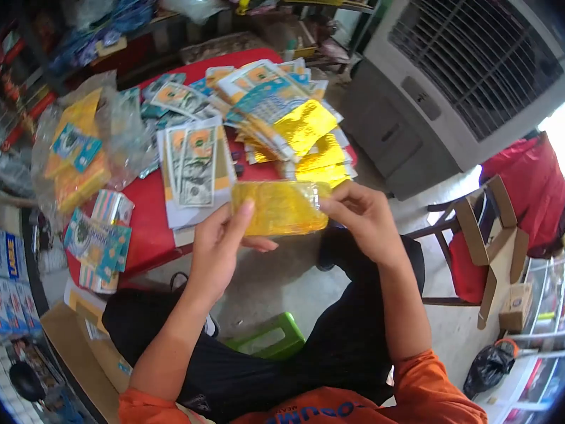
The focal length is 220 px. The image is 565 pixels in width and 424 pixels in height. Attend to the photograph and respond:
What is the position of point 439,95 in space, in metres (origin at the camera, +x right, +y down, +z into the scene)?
(0.483, -0.358, 0.465)

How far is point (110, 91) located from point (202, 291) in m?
0.452

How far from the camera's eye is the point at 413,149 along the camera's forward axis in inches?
26.83

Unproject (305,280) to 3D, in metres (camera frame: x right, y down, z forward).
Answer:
(0.090, 0.263, 0.809)

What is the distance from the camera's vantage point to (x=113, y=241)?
22.3 cm

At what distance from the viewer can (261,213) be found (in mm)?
271

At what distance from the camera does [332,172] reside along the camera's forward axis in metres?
0.369

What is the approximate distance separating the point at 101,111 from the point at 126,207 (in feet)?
0.780

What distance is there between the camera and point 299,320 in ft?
2.476

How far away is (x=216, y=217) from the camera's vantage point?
10.22 inches

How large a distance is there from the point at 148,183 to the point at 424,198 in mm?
1268

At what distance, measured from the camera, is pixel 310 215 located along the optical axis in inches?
10.99

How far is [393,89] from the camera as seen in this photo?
0.608 m

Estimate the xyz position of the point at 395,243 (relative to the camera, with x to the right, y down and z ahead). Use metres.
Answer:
(0.148, 0.041, 0.255)

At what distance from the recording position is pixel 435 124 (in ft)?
1.751

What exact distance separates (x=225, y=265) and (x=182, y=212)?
132mm
